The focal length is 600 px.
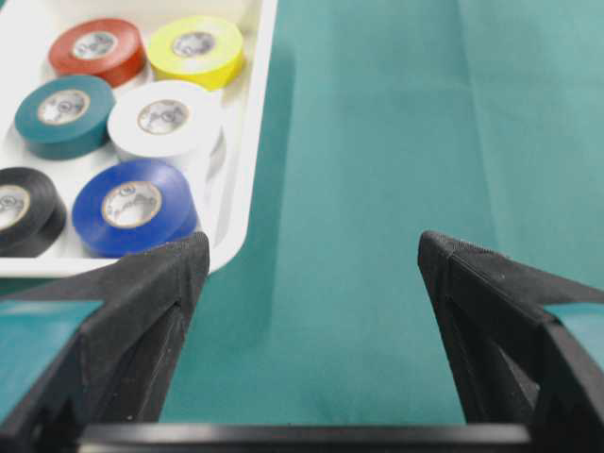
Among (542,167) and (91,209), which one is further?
(542,167)

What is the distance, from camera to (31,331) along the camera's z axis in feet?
0.307

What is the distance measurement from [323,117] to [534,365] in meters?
0.364

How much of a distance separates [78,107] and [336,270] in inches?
9.27

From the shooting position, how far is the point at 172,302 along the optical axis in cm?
14.0

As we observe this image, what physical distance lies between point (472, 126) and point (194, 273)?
0.325 metres

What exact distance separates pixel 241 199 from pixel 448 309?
8.51 inches

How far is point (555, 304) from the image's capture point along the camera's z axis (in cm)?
10.3

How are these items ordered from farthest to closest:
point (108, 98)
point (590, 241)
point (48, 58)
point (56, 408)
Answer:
point (48, 58)
point (108, 98)
point (590, 241)
point (56, 408)

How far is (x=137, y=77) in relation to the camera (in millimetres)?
481

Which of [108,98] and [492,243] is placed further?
[108,98]

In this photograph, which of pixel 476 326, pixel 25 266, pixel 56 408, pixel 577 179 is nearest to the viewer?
pixel 56 408

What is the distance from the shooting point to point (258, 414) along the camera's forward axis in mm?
309

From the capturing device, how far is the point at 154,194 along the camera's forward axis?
38.8cm

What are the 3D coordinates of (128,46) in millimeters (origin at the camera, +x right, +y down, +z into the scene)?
(-130, -140, 476)

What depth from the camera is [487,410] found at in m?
0.122

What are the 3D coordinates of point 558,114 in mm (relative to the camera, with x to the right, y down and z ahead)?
(192, -78, 433)

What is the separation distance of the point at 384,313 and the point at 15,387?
27.0 cm

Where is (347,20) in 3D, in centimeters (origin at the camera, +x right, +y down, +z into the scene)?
(4.8, -17.5, 51.9)

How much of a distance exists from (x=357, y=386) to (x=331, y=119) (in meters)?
0.207

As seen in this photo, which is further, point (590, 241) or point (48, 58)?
point (48, 58)

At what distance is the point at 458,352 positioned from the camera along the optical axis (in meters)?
0.135

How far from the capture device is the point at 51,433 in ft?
0.285
